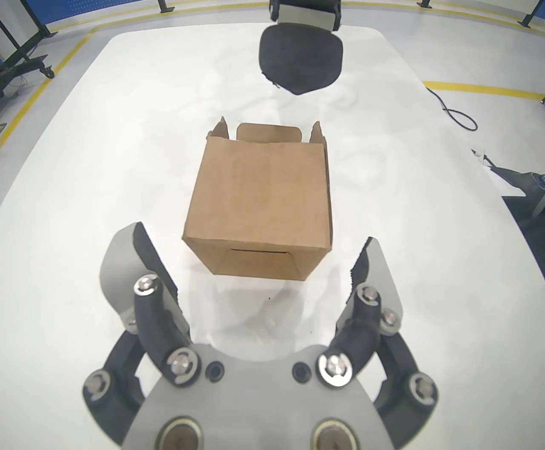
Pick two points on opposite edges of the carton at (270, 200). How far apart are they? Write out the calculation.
True size ≈ 7.9 cm
Edges: (191, 198), (330, 202)
Size in the image = √((330 − 191)² + (202 − 198)²) = 139 px
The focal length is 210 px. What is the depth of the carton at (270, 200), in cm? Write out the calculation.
Distance = focal length × true size / size in the image = 210 × 7.9 / 139 = 11.9 cm
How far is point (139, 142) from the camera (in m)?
0.255
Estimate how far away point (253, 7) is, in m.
1.971
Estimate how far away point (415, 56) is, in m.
1.460
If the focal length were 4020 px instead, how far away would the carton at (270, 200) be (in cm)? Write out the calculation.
Distance = focal length × true size / size in the image = 4020 × 7.9 / 139 = 228.5 cm
